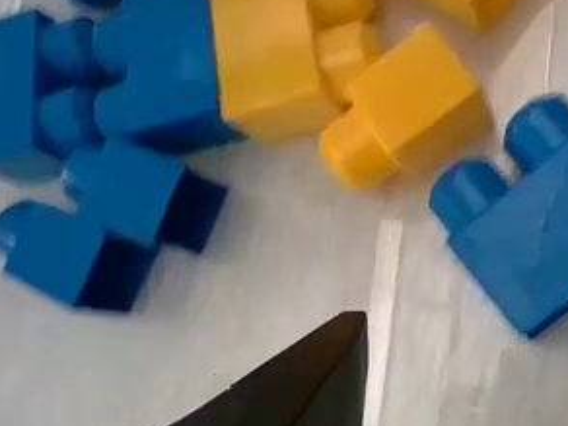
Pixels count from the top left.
Relative to the camera, the blue two-stud block located at 559,218 sits at a depth of 17.9cm.
The distance between the camera and the spot at 489,4 comes out to 21.8cm.
The spot at 133,12 sits 26.5cm from the camera.
